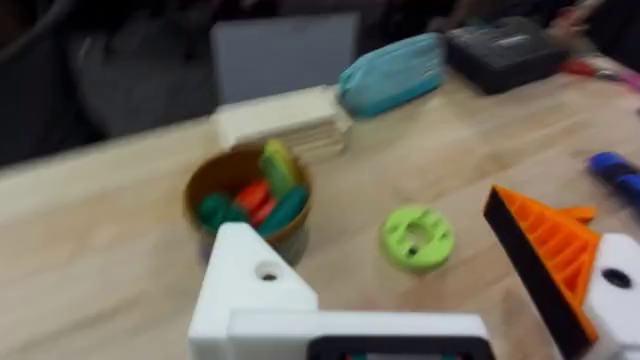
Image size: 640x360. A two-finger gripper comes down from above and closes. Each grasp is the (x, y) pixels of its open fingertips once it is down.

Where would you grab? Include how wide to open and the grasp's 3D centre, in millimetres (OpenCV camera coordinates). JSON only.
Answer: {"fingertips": [[416, 241], [456, 259]], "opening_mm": 52, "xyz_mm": [152, 84, 464]}

